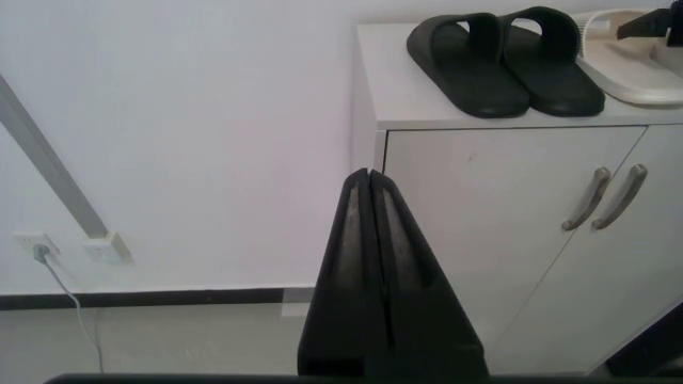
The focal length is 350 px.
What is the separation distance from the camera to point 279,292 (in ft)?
3.467

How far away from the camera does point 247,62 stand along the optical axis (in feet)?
1.961

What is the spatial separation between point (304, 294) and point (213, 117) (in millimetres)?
609

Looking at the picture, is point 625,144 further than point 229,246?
No

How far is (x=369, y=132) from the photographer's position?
0.382 m

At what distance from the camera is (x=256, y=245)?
0.912 meters

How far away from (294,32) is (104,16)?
29.6cm

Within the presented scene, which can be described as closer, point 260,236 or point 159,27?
point 159,27

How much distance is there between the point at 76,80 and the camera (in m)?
0.598

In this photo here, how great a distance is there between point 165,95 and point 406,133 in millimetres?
490

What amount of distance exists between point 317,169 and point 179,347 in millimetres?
681

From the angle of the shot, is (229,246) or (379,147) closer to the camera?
(379,147)

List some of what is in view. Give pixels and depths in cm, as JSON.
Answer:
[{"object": "handles", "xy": [589, 203], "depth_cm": 42.2}, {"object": "wall socket", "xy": [37, 251], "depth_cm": 86.7}]

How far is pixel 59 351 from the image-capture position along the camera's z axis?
0.970m

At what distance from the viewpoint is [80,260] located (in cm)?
91.8

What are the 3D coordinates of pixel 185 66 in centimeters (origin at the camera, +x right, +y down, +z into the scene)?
(-26.4, -22.5, 59.4)

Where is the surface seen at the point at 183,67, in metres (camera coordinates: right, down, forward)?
(-0.268, -0.223, 0.595)

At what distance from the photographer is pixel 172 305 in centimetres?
106.4
